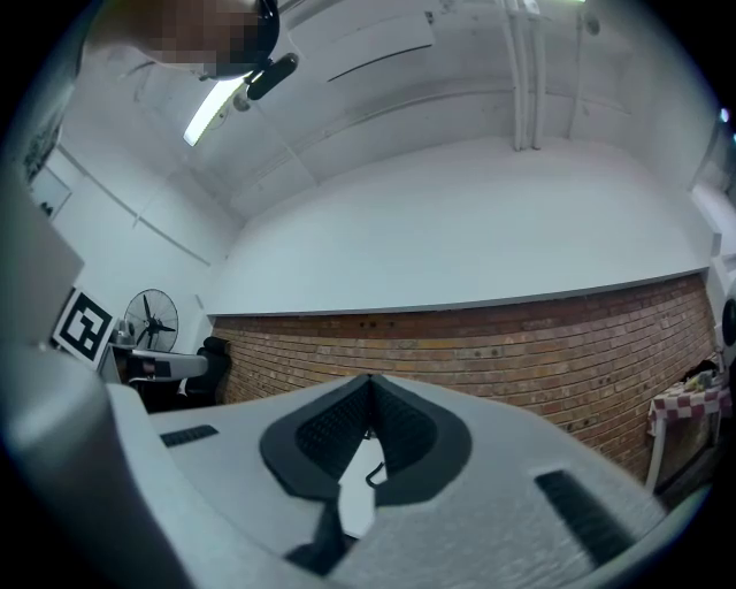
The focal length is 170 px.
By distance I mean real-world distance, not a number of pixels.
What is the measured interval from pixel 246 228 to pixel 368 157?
92.20 inches

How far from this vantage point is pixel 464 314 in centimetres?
83.8

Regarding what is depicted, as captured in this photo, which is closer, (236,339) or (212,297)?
(236,339)

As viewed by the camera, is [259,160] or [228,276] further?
[228,276]

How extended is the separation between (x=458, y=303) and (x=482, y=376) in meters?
0.37

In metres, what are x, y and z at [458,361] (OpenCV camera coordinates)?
(0.431, 0.347, 0.756)

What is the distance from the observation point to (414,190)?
119.9 centimetres

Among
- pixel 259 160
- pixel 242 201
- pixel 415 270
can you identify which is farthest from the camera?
pixel 242 201

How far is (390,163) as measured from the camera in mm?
1525

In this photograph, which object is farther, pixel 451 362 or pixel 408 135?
pixel 408 135

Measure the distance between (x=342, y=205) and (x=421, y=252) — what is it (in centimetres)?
96.7

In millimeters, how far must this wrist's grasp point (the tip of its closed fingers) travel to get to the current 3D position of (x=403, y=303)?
775

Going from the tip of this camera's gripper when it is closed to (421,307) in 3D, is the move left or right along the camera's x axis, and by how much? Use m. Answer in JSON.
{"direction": "right", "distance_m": 0.267}

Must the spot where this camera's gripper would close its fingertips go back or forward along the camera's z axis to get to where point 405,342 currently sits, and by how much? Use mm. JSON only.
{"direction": "forward", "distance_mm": 802}

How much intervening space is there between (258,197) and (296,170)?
883mm

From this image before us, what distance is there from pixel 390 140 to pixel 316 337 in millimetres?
1966

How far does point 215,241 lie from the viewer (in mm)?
2268

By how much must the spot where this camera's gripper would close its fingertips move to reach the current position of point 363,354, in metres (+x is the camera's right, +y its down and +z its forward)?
(-0.025, 0.321, 0.864)

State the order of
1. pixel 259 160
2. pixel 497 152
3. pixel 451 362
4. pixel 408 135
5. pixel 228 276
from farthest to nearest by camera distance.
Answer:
1. pixel 228 276
2. pixel 259 160
3. pixel 408 135
4. pixel 497 152
5. pixel 451 362

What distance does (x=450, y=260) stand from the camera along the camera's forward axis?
85.2cm

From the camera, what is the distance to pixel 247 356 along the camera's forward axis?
1.39 metres

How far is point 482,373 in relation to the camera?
684mm

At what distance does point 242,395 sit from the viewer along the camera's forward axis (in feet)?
3.98

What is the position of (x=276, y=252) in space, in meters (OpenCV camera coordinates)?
(-0.953, -0.389, 1.637)

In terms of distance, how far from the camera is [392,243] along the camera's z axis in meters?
1.06

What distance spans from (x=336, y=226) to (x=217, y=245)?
2428mm

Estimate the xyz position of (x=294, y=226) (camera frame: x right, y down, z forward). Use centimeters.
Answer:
(-79.8, -69.0, 171.6)
